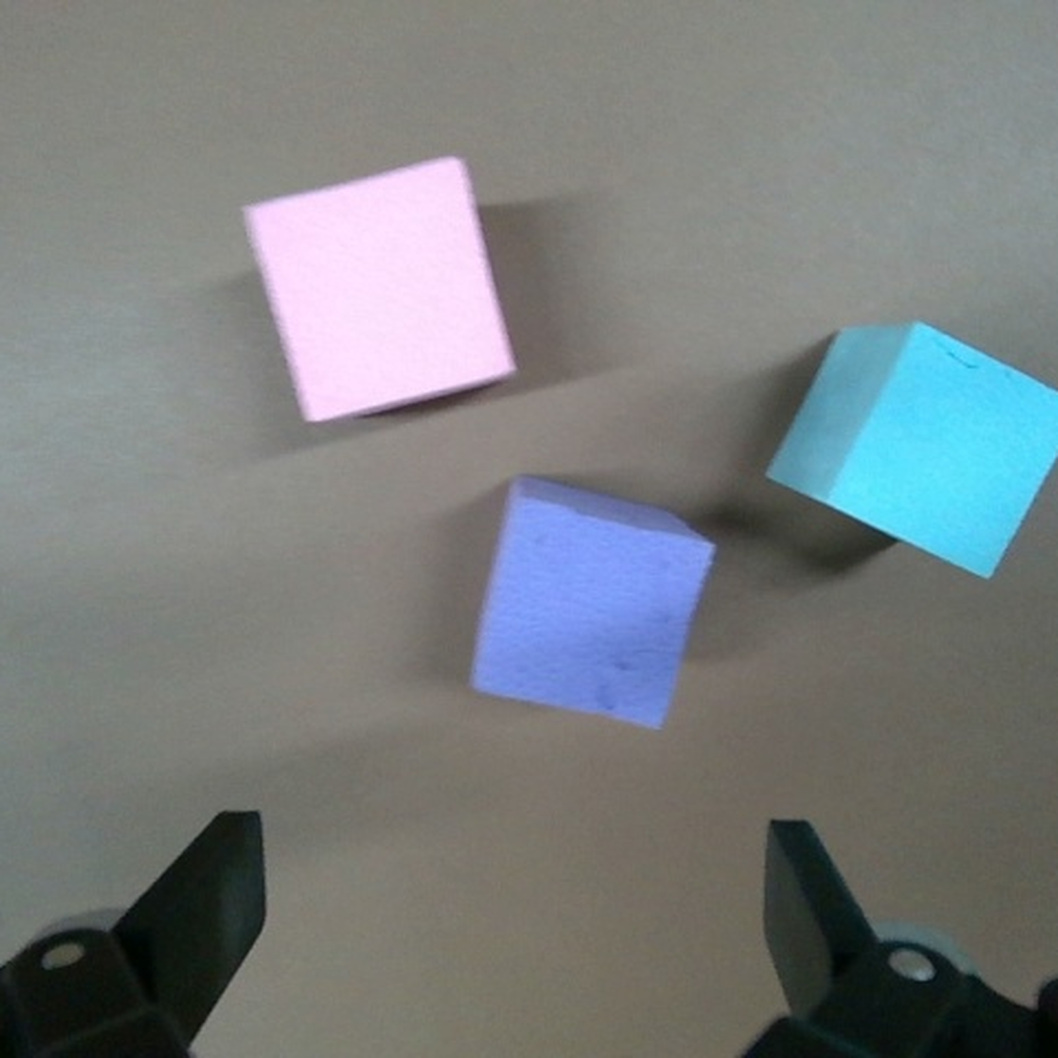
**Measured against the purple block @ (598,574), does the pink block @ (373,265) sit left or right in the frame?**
left

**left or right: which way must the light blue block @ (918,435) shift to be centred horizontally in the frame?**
left

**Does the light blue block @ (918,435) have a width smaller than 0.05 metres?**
nope

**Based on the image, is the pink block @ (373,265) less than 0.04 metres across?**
nope

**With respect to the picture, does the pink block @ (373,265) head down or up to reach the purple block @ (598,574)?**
down

